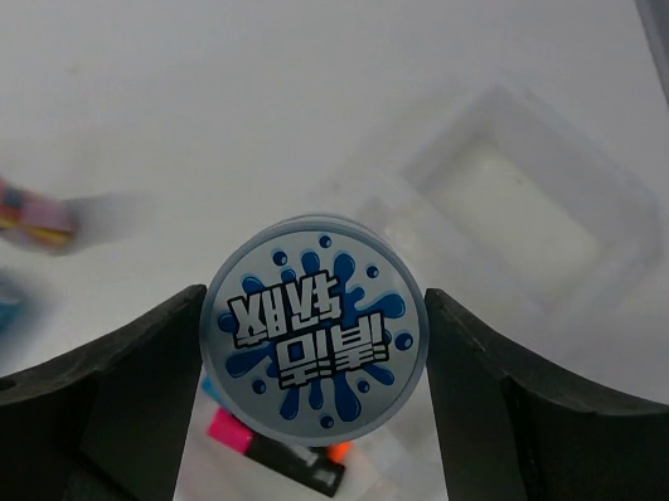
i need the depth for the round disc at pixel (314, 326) 5.4in
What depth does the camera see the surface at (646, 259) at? 13.8in
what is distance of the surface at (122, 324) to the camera 16.0in
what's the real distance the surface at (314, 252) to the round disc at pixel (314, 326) 0.8in
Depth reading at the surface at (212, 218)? 16.5in
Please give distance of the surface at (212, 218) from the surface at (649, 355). 14.3in
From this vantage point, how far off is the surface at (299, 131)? 17.0in
